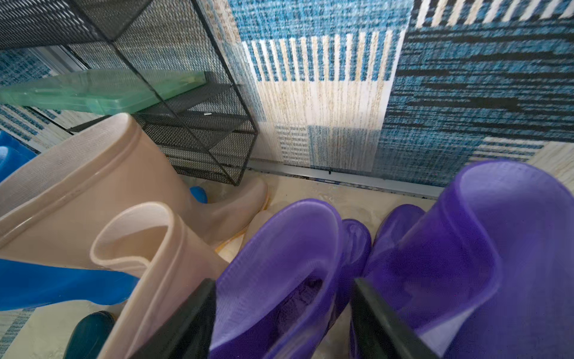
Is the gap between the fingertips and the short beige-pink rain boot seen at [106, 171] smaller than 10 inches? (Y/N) Y
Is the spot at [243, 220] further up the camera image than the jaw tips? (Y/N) Y
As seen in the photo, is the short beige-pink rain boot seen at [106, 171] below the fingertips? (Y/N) N
